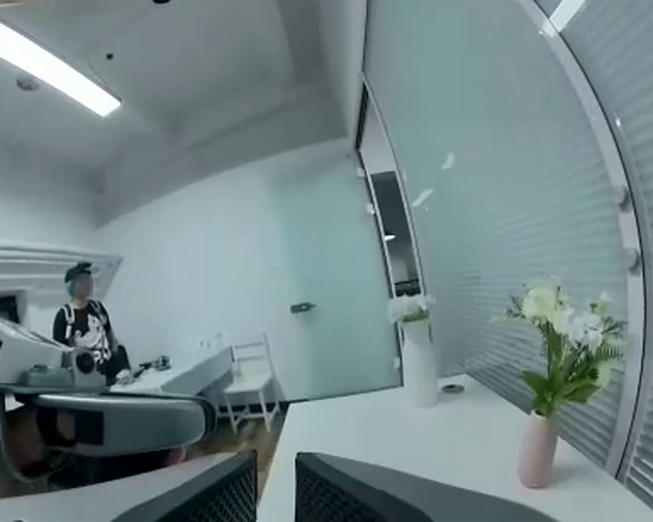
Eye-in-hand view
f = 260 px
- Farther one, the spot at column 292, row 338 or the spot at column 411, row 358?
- The spot at column 292, row 338
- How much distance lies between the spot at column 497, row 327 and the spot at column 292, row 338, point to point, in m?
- 1.80 m
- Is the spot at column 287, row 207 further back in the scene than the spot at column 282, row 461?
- Yep
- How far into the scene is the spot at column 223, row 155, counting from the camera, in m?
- 2.43 m
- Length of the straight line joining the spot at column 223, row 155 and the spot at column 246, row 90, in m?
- 0.80 m
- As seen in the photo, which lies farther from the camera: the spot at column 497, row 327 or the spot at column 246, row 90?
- The spot at column 246, row 90
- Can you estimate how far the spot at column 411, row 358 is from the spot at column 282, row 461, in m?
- 0.41 m
